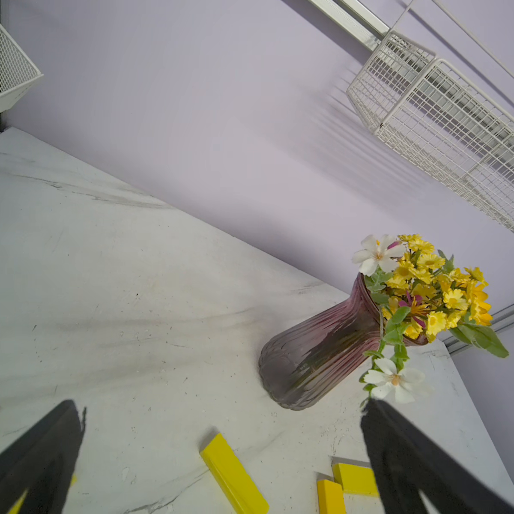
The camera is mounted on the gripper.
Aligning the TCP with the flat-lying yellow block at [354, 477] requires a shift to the right.
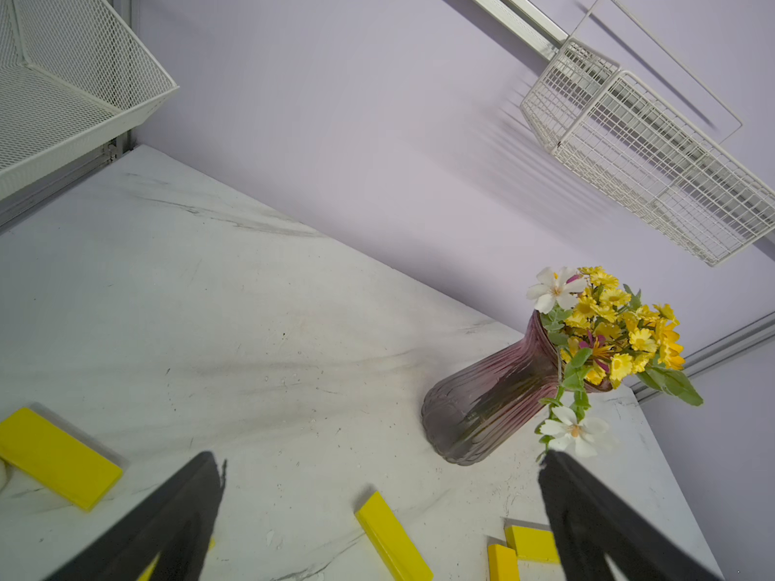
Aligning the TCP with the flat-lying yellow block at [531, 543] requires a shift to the right.
